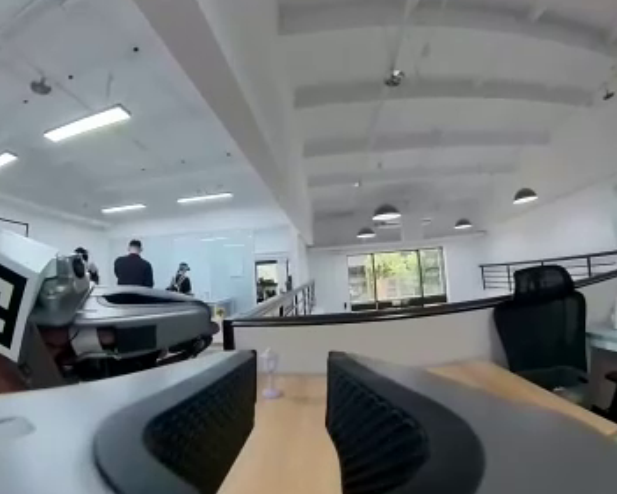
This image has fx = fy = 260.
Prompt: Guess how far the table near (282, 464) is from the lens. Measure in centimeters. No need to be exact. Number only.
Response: 58

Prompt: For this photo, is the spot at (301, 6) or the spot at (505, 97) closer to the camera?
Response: spot at (301, 6)

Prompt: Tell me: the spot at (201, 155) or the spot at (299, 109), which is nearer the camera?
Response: spot at (299, 109)

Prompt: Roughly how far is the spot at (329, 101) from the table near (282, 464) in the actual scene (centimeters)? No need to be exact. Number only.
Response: 413

